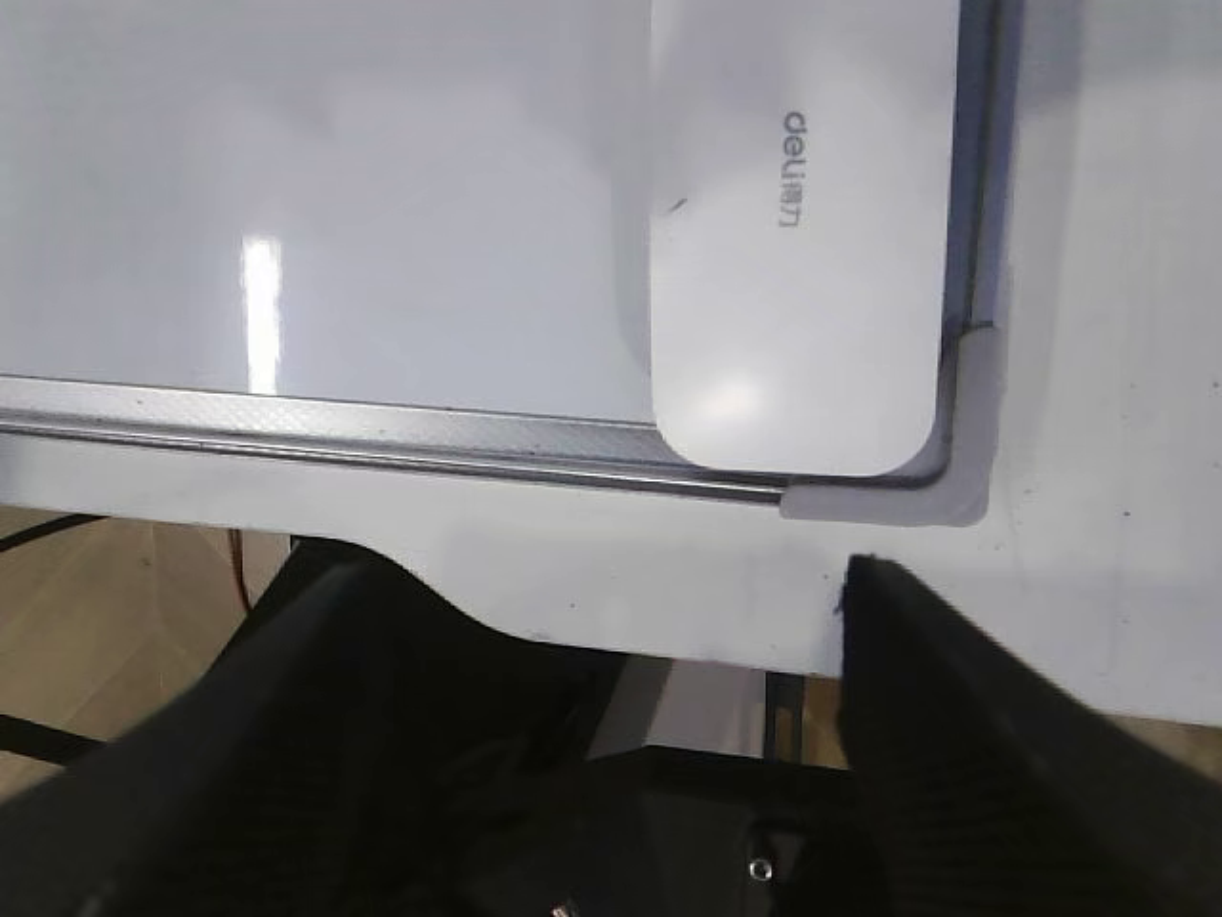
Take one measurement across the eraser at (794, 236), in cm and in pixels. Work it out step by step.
True size ≈ 6.0 cm
Edge pixels: (650, 235), (946, 238)
Size in pixels = √((946 − 650)² + (238 − 235)²) = 296 px
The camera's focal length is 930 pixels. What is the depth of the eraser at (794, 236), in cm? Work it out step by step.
Distance from the camera = focal length × true size / size in pixels = 930 × 6.0 / 296 = 18.9 cm
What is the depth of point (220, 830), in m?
0.075
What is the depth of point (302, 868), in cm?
9.5
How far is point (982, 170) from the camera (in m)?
0.211
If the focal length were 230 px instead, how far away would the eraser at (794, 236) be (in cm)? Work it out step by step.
Distance from the camera = focal length × true size / size in pixels = 230 × 6.0 / 296 = 4.7 cm
